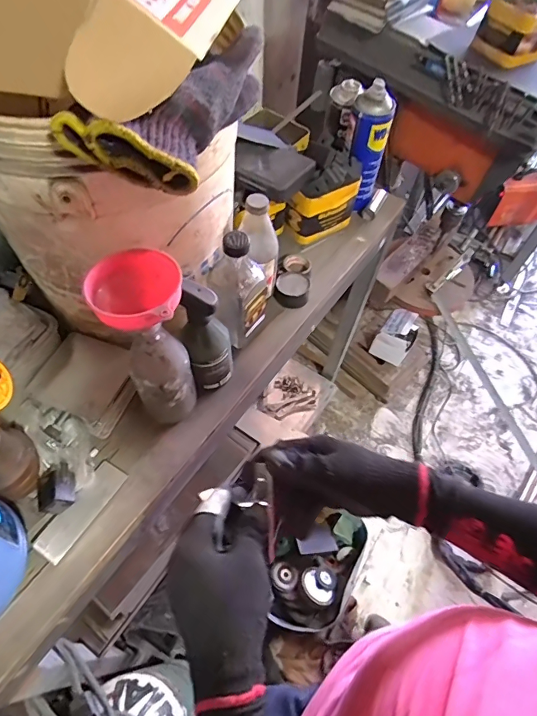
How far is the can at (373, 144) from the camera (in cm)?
70.1
